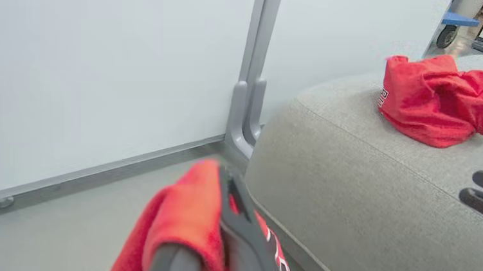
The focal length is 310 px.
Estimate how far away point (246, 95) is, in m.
0.843
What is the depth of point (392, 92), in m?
0.444
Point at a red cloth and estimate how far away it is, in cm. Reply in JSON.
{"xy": [443, 103], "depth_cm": 42.6}
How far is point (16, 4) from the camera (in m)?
0.444
